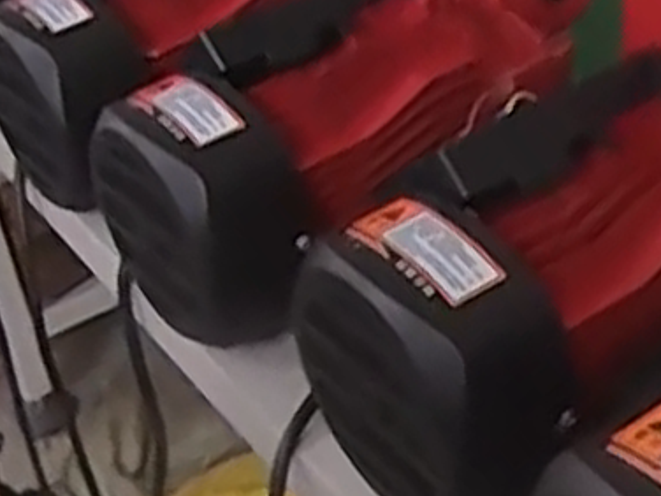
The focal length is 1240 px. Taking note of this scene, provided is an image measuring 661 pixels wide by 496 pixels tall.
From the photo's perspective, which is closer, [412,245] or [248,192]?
[412,245]

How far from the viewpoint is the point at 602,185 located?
484mm

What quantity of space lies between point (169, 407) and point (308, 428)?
95.0 cm

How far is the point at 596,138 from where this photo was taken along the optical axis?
50.3cm

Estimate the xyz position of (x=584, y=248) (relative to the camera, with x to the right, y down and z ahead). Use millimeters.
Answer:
(96, 0, 463)

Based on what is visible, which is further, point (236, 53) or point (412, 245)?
point (236, 53)

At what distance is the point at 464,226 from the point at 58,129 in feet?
0.96

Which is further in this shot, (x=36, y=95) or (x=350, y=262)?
(x=36, y=95)

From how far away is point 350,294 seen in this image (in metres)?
0.47

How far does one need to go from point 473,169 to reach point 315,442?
0.15m

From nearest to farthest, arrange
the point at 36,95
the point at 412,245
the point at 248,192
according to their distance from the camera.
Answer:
the point at 412,245, the point at 248,192, the point at 36,95

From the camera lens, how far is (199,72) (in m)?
0.58

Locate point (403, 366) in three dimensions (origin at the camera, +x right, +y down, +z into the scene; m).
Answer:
(0.027, 0.044, 0.456)

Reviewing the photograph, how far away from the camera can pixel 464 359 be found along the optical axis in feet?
1.40

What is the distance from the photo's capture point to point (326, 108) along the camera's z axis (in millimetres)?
573

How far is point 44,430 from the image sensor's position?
1.64 meters

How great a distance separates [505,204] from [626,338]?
68 millimetres

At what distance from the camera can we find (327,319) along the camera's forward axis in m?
0.48

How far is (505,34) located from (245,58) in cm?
13.0

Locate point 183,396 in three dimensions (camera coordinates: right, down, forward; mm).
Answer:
(-171, 174, 1473)

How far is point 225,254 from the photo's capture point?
0.55m

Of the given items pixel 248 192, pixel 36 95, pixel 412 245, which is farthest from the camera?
pixel 36 95
